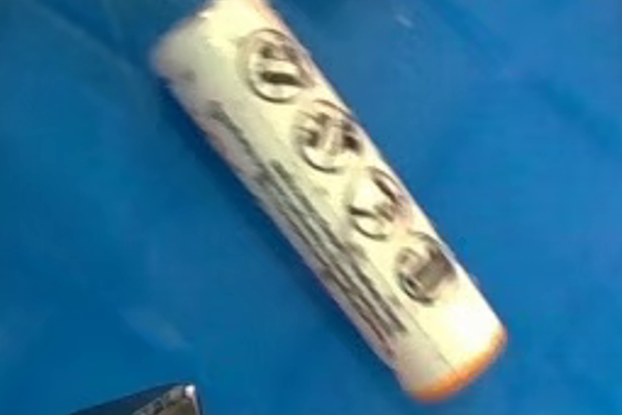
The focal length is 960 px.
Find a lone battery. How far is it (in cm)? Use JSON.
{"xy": [328, 191], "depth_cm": 11.5}
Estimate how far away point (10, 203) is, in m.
0.12
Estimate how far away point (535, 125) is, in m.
0.13
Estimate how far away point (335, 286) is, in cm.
12.1
